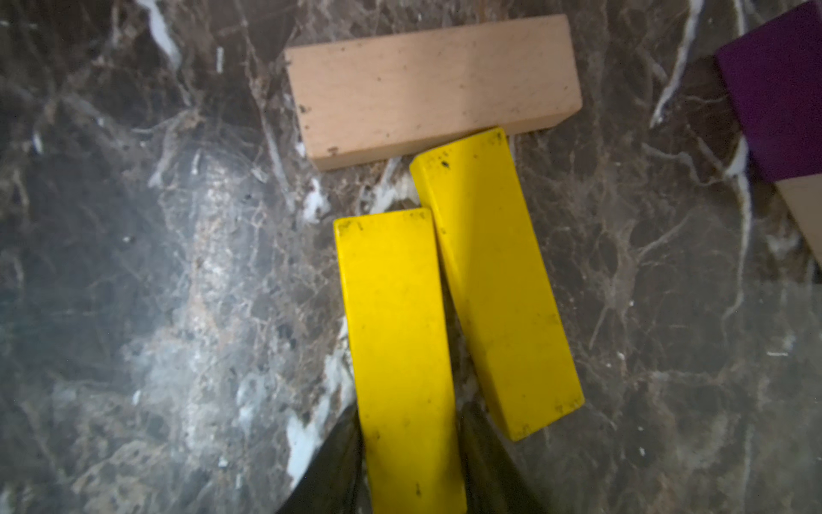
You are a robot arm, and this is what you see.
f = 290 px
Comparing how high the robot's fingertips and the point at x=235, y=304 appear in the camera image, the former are lower.
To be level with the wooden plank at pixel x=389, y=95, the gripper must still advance 3.1 centimeters.
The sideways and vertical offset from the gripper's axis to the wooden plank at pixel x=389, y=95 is 0.6 centimeters to the left and 8.9 centimeters up.
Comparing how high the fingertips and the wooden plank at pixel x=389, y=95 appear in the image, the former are lower.
